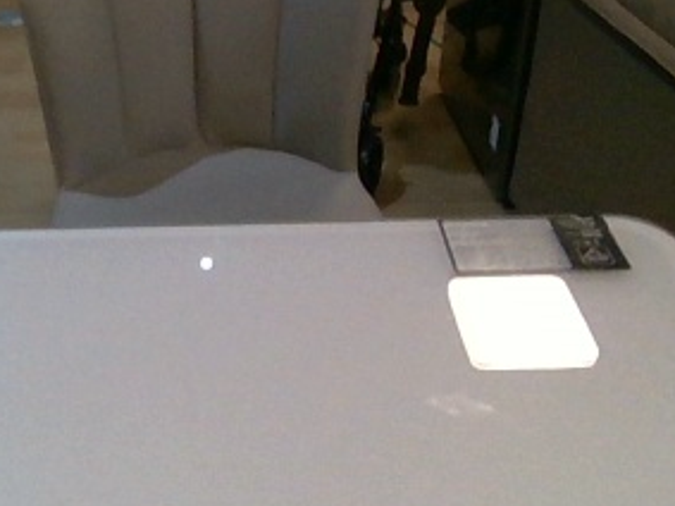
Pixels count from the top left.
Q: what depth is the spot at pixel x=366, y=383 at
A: 0.656 meters
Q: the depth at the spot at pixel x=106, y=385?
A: 0.636 meters
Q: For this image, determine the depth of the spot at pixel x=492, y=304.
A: 0.737 meters
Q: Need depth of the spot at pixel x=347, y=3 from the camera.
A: 1.144 meters
